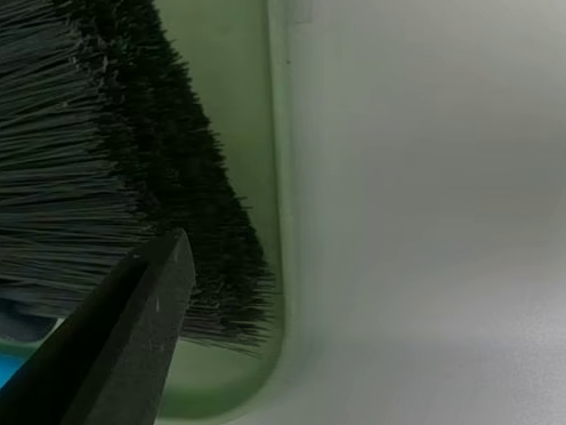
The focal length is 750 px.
Let me know whether the brush bristles at [39, 105] is farther from the camera than 20 centimeters. (Y/N)
N

is the spot at [310, 192] more distant from the lens than the spot at [88, 259]
(Y/N)
Y

Work out how far the spot at [506, 130] is from the camera's viewpoint. (in cm) Use a full sentence.
From the lens, the spot at [506, 130] is about 19 centimeters away.

What's the depth to the spot at [507, 403], in cm? Use a full sentence.
Looking through the camera, the spot at [507, 403] is about 20 centimeters away.

Depth estimate for the spot at [193, 113], please. (in cm) Use a full sentence.
The camera depth at the spot at [193, 113] is 21 centimeters.

In this picture, how far from the camera is the spot at [445, 359], in cm? Use a full sentence.
By my estimate, the spot at [445, 359] is 20 centimeters from the camera.

